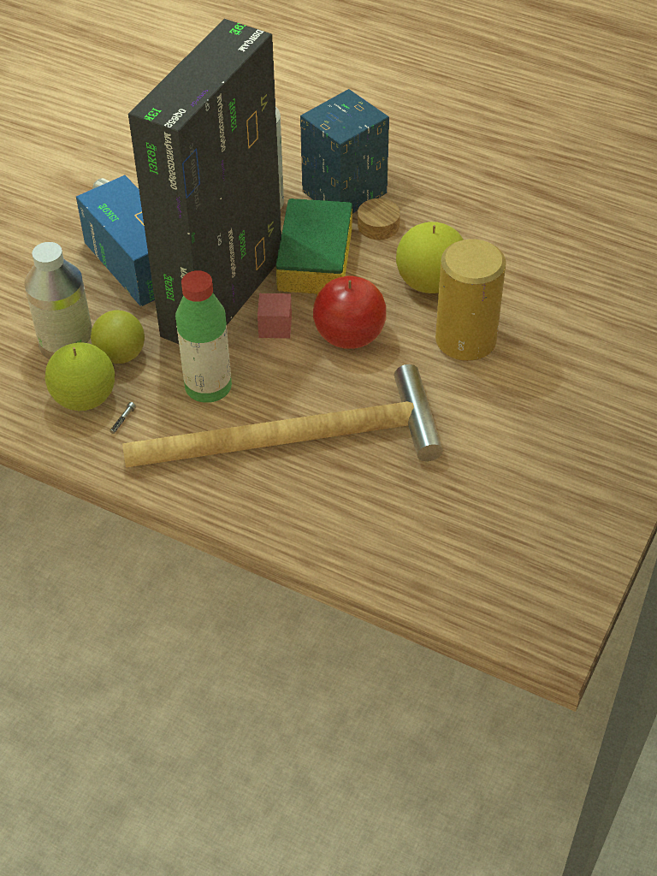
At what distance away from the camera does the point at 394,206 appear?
5.420ft

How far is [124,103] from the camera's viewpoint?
1.81 m

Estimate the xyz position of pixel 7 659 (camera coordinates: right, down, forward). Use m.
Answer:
(-0.456, 0.315, 2.020)

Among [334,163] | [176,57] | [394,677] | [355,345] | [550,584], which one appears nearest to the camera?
[550,584]

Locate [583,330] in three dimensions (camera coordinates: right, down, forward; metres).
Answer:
(0.278, -0.117, 1.552)

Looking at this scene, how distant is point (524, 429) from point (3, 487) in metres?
1.04

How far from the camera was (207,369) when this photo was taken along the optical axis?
145.0 centimetres

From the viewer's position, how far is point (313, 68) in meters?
1.85

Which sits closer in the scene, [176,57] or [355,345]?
[355,345]

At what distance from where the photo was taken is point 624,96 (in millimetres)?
1812

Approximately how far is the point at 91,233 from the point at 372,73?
1.541 feet

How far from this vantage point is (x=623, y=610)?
2064 mm

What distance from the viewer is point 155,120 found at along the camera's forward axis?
1311mm

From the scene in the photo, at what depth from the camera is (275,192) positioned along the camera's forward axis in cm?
154.5

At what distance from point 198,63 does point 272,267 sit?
0.30 metres

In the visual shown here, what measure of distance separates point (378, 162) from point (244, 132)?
0.879ft

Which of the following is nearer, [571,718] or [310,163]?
[310,163]
